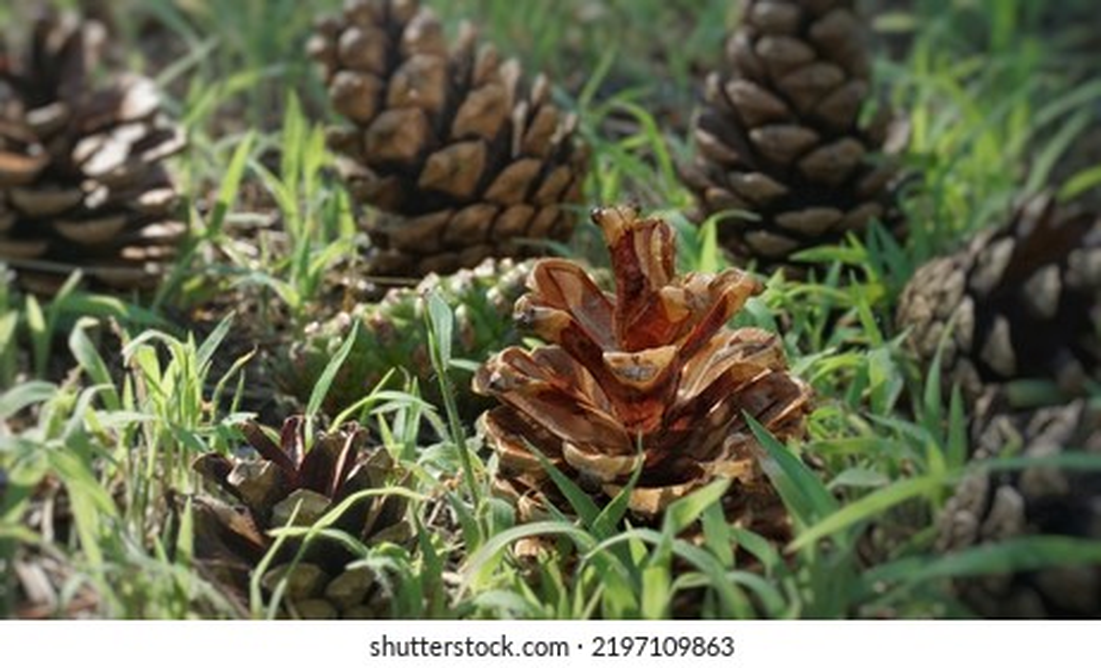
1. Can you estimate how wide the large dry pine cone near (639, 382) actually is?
Roughly 6 centimetres.
